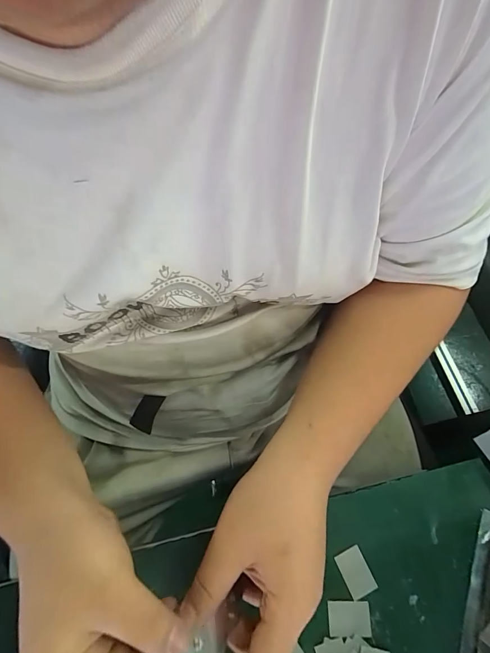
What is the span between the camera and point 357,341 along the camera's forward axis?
0.873 ft

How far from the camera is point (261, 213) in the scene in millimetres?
187

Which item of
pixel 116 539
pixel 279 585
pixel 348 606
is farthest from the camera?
pixel 348 606

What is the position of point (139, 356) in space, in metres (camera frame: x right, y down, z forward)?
(-0.089, 0.025, 0.284)

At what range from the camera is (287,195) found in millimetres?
179

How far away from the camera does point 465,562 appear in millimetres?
275

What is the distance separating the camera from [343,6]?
0.14m

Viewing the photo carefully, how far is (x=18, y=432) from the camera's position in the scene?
25.9 cm

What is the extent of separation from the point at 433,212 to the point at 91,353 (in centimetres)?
27.8

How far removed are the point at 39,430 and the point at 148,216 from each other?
0.21m

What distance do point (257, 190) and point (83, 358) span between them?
200 mm

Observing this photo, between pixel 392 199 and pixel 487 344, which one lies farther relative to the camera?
pixel 487 344

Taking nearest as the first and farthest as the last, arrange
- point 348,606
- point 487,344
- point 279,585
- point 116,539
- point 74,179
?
1. point 74,179
2. point 279,585
3. point 116,539
4. point 348,606
5. point 487,344

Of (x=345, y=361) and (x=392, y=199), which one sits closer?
(x=392, y=199)

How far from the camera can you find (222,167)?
0.17m

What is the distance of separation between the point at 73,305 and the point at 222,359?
133 mm

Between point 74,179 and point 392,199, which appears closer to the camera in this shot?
point 74,179

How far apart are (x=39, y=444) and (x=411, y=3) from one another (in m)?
0.34

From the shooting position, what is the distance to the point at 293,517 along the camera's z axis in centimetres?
21.7

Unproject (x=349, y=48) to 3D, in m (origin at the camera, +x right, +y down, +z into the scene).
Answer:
(0.045, -0.119, 0.144)

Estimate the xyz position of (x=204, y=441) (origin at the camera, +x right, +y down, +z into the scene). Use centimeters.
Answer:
(-5.1, 14.7, 42.8)

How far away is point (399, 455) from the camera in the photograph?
0.48 meters

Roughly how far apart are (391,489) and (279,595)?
0.15 meters
